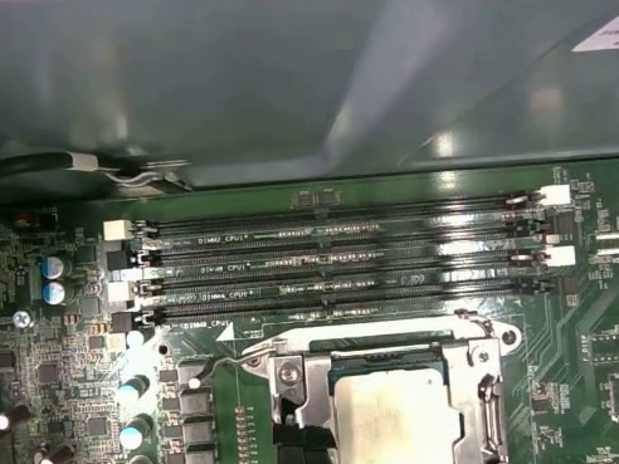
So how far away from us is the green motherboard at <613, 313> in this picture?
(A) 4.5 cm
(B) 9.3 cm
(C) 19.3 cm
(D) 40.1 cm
C
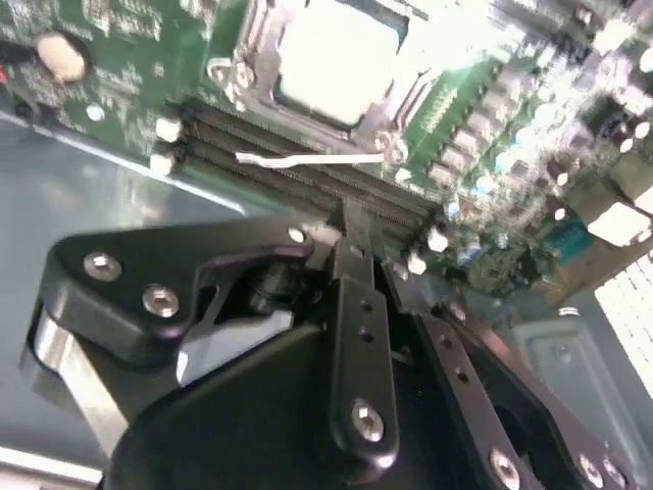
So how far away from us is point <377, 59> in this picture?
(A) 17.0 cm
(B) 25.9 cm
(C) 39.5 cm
A
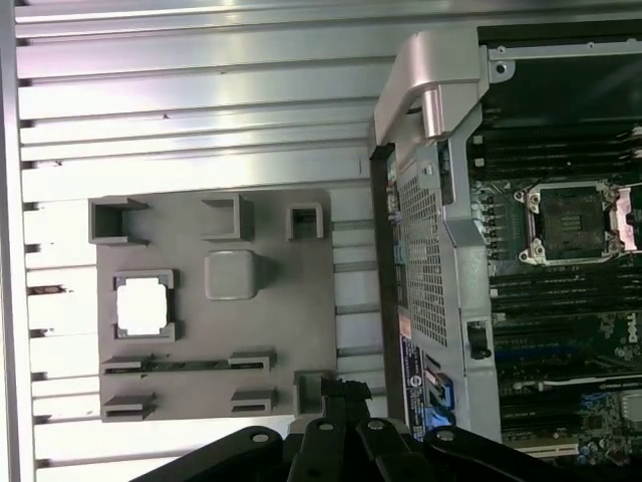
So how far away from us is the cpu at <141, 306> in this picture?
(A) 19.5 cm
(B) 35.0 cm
B
